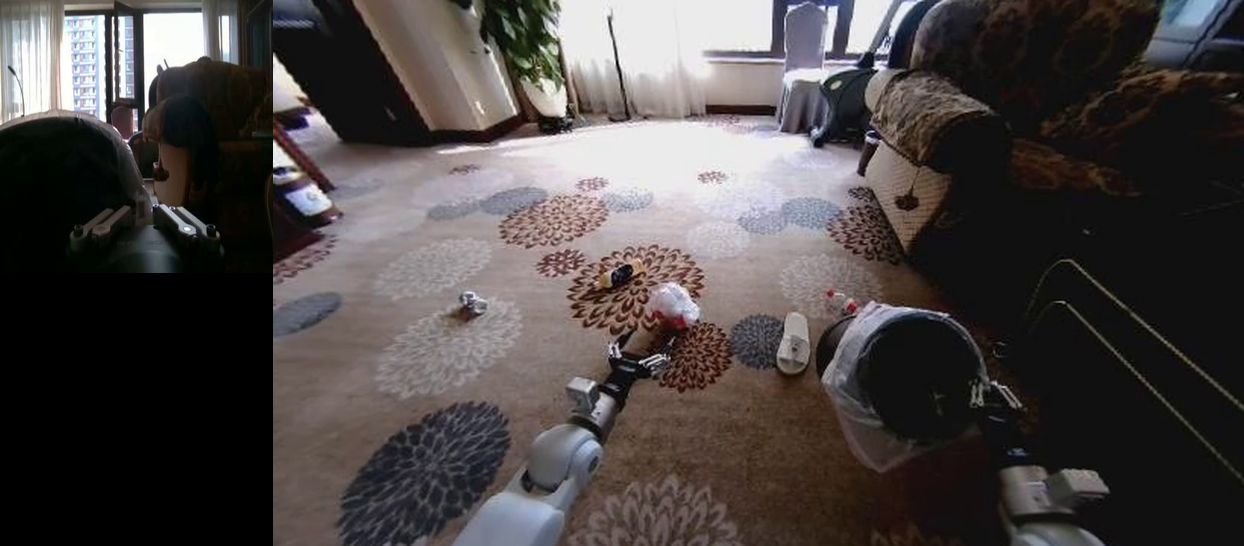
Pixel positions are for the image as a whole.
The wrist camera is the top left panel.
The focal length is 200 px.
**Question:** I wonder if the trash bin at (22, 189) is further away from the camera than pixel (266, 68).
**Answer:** No

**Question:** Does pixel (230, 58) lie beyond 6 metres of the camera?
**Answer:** No

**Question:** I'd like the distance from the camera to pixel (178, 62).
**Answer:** 3.8 metres

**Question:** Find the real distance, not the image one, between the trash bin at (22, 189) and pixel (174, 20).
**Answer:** 4.1 metres

